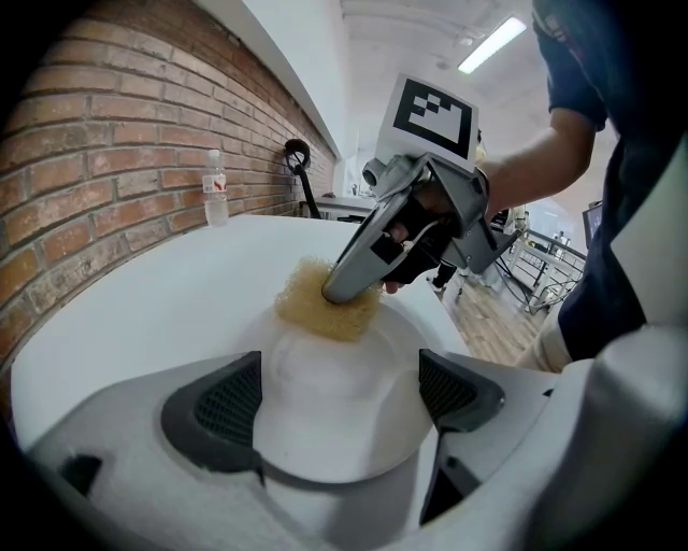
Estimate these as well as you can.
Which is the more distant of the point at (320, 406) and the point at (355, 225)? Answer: Given the point at (320, 406) and the point at (355, 225), the farther one from the lens is the point at (355, 225).
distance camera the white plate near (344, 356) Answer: The white plate near (344, 356) sits 0.120 m from the camera.
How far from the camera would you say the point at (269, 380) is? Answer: From the viewpoint of this photo, the point at (269, 380) is 0.095 m away.
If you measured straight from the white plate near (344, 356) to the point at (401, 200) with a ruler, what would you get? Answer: The actual distance between the white plate near (344, 356) and the point at (401, 200) is close to 0.129 m.
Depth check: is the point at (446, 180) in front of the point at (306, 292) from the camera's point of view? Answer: Yes.
